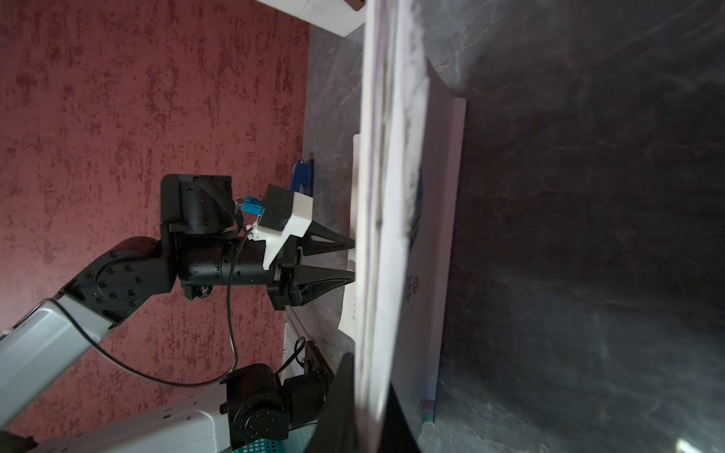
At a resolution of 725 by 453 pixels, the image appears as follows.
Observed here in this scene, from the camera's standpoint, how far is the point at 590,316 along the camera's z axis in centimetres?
13.1

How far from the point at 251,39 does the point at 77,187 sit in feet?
1.514

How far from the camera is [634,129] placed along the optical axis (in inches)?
4.71

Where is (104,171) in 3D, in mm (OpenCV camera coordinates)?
(-503, -95, 504)

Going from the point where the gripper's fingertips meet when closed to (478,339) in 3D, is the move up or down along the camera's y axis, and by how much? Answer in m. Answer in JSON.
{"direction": "down", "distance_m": 0.029}

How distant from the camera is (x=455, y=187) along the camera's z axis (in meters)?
0.209

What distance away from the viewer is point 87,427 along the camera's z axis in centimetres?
53.5

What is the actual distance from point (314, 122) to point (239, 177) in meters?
0.227

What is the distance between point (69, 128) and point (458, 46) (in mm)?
682

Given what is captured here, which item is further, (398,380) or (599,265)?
(599,265)

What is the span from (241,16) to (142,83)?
25.8cm

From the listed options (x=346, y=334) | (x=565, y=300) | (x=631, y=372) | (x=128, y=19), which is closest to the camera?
(x=631, y=372)

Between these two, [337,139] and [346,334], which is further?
[337,139]

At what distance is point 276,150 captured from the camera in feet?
2.120

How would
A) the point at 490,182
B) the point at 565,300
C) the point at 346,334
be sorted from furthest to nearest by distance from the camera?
1. the point at 346,334
2. the point at 490,182
3. the point at 565,300

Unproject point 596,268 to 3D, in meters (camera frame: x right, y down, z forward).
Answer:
(0.122, 0.022, 0.130)

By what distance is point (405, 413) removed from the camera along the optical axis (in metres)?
0.068

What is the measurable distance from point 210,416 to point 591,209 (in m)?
0.419

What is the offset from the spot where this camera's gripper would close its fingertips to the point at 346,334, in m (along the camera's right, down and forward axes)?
(-0.019, 0.105, 0.288)

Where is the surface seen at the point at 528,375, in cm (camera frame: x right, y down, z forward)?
(10.5, 8.7, 15.6)

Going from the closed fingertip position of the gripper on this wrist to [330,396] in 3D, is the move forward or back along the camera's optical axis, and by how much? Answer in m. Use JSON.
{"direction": "back", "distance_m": 0.023}

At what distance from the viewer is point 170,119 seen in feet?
1.785

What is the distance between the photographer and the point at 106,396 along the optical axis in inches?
21.39

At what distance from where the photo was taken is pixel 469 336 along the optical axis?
194 mm

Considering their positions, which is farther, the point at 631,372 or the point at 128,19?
the point at 128,19

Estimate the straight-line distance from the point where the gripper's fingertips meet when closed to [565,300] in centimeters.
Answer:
12.4

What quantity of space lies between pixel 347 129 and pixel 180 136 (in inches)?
15.87
